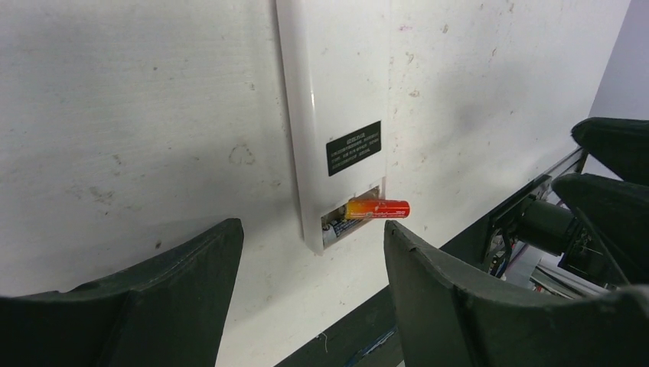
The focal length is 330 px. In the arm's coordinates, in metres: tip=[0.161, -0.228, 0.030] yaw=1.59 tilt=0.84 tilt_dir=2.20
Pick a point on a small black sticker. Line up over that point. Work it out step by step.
Small black sticker: pixel (353, 147)
Where the gripper would land: (279, 205)
Error right in the image ≈ 0.033 m
Error up in the image ≈ 0.028 m
Image right, in the arm's axes = (cos(yaw), sin(yaw)) = (cos(1.59), sin(1.59)) = (-0.019, 1.000)
Image up, in the arm's axes = (-sin(yaw), cos(yaw)) = (-1.000, -0.019)
Move = error right × image right + error up × image up = 0.033 × (-0.019, 1.000) + 0.028 × (-1.000, -0.019) = (-0.029, 0.032) m
Target = tip + move = (0.161, -0.228) + (-0.029, 0.032) = (0.132, -0.196) m
Length of the move = √((-0.029)² + 0.032²) = 0.043 m
Already lined up (within 0.02 m)? 0.043 ≥ 0.02, so no
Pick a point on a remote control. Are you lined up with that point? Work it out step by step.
Remote control: pixel (337, 92)
Where the gripper would land: (279, 205)
Error right in the image ≈ 0.019 m
Error up in the image ≈ 0.056 m
Image right, in the arm's axes = (cos(yaw), sin(yaw)) = (cos(1.59), sin(1.59)) = (-0.019, 1.000)
Image up, in the arm's axes = (-sin(yaw), cos(yaw)) = (-1.000, -0.019)
Move = error right × image right + error up × image up = 0.019 × (-0.019, 1.000) + 0.056 × (-1.000, -0.019) = (-0.056, 0.018) m
Target = tip + move = (0.161, -0.228) + (-0.056, 0.018) = (0.105, -0.210) m
Length of the move = √((-0.056)² + 0.018²) = 0.059 m
Lined up (within 0.02 m)? 0.059 ≥ 0.02, so no
